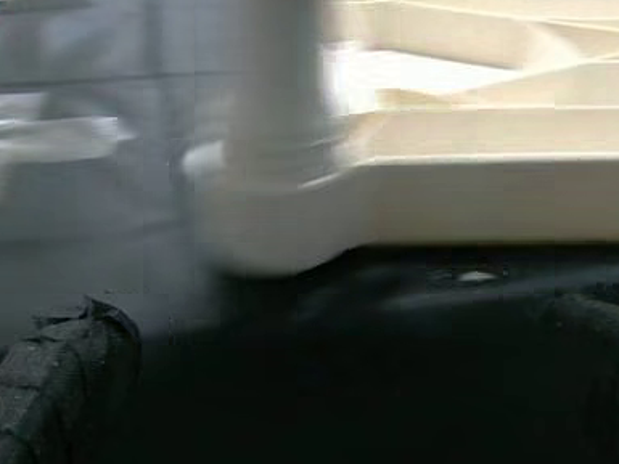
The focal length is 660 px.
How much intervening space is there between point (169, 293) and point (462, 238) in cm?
10.5

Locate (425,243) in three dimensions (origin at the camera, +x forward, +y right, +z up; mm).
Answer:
(235, 41, -5)

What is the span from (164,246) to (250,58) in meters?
0.078

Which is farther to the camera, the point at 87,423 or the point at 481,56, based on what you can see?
the point at 481,56

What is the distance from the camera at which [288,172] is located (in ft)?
0.675

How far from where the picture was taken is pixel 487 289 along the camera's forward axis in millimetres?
211

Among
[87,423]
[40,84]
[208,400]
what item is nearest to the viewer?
[87,423]

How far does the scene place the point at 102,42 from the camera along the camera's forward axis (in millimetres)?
473

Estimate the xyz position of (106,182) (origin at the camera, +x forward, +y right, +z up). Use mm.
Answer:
(283, -89, 21)

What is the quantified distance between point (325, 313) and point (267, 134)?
0.058m

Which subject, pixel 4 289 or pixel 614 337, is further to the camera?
pixel 4 289

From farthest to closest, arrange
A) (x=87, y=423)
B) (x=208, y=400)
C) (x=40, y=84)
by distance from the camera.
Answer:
(x=40, y=84), (x=208, y=400), (x=87, y=423)

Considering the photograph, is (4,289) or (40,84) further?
(40,84)

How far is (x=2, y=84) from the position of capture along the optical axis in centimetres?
39.4

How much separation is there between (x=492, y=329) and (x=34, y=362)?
6.12 inches

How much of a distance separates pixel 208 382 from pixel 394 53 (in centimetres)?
29.5

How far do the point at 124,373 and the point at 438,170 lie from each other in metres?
0.150

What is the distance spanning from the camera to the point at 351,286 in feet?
0.698

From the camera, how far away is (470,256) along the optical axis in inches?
9.05

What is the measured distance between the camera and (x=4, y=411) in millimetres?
68

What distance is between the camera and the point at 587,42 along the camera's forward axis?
0.366m

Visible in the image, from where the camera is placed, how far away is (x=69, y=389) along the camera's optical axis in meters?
0.075

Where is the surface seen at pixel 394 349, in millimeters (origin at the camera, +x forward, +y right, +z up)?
(199, 26, -37)
